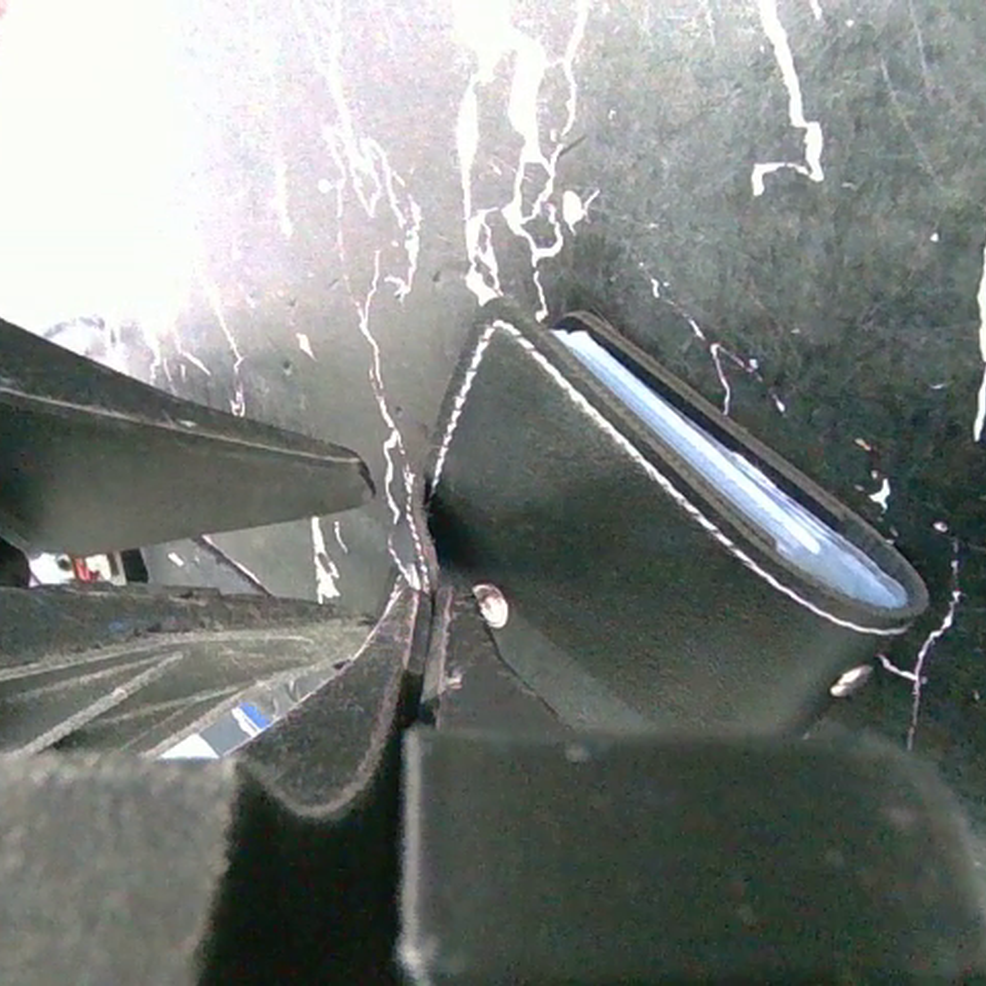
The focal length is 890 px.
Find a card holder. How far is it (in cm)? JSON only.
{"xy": [693, 576], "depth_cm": 12.2}
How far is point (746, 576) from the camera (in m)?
0.118
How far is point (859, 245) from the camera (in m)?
0.114
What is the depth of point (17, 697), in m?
0.149
